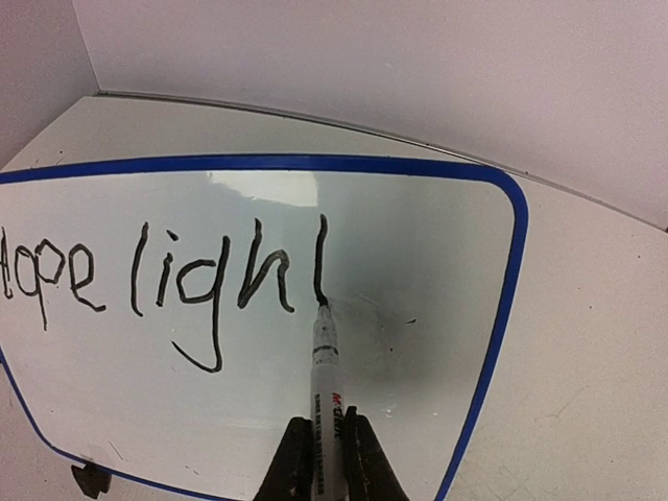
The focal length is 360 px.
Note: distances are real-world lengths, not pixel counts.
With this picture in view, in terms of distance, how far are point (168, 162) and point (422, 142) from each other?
0.443 meters

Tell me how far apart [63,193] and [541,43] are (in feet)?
1.550

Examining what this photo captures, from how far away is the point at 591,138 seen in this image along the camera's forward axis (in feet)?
1.248

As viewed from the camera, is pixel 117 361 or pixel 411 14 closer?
pixel 117 361

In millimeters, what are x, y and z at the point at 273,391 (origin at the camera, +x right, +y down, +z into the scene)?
(-25, 67, 161)

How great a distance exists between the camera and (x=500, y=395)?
0.861ft

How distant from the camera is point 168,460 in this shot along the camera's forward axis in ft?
0.609

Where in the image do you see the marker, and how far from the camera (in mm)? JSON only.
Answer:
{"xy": [325, 360], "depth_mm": 113}

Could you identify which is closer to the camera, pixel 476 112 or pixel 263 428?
pixel 263 428

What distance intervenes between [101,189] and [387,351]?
0.144 metres

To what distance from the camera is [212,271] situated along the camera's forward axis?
5.65 inches

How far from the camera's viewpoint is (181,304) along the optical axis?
5.86 inches

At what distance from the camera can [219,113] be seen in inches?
20.12

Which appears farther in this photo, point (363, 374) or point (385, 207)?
point (363, 374)

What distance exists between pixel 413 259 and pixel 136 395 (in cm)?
16.2

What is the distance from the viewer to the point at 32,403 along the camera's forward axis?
0.609ft

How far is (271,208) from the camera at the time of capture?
0.134 m

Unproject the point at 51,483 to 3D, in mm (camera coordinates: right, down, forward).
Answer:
(-230, 195, 195)
